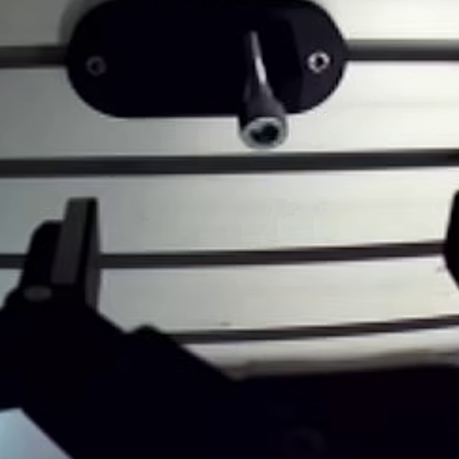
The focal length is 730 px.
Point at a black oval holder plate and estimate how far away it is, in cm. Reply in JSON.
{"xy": [155, 55], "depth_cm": 25.8}
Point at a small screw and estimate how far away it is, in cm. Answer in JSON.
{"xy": [318, 59], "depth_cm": 26.4}
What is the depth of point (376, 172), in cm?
29.9
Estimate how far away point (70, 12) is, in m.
0.266
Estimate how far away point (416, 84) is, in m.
0.279
